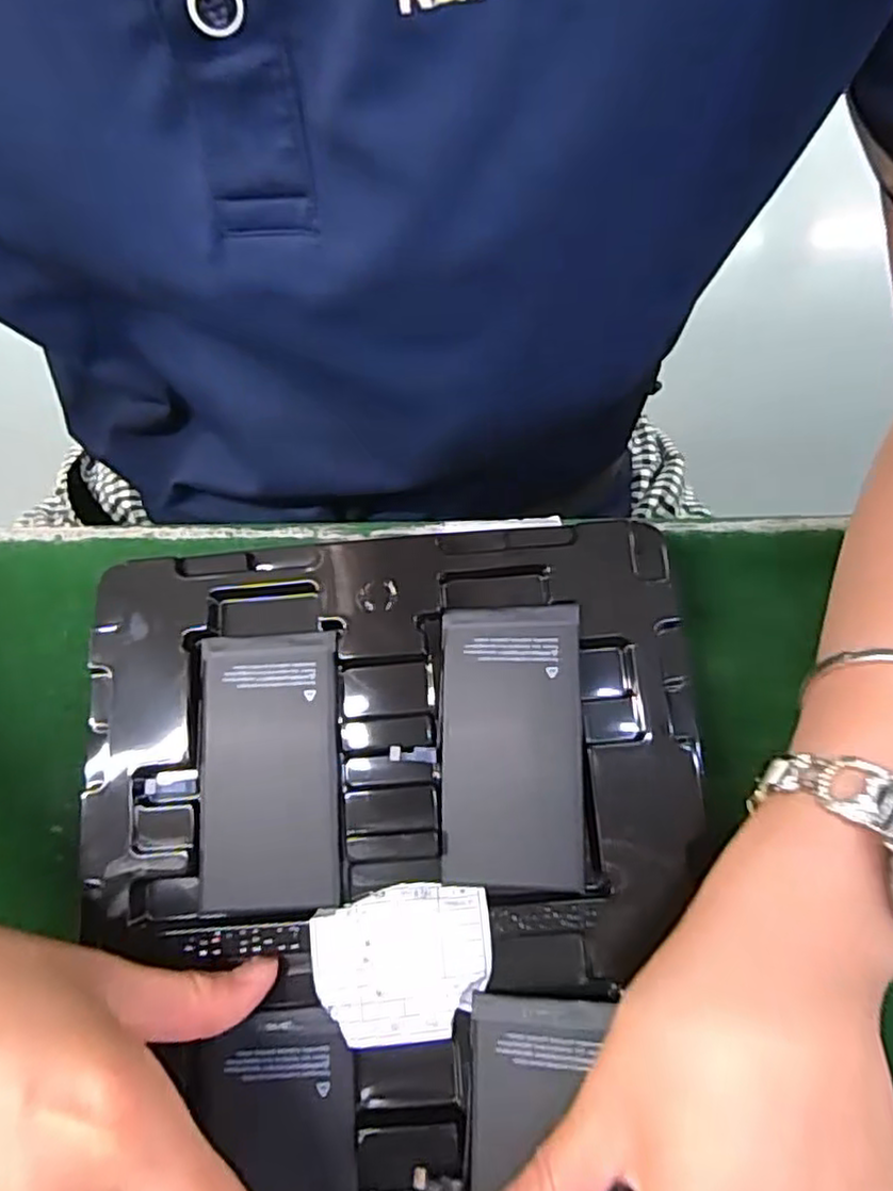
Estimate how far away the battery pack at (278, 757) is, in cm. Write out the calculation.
Endpoints: (270, 636), (270, 912)
True size ≈ 10.1 cm
Size in pixels = 912 − 636 = 276 px
Focal length ≈ 730 px
Distance = focal length × true size ÷ size in pixels = 730 × 10.1 ÷ 276 = 26.7 cm
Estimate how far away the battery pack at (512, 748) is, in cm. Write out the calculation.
Endpoints: (512, 608), (512, 889)
True size ≈ 10.1 cm
Size in pixels = 889 − 608 = 281 px
Distance = focal length × true size ÷ size in pixels = 730 × 10.1 ÷ 281 = 26.2 cm
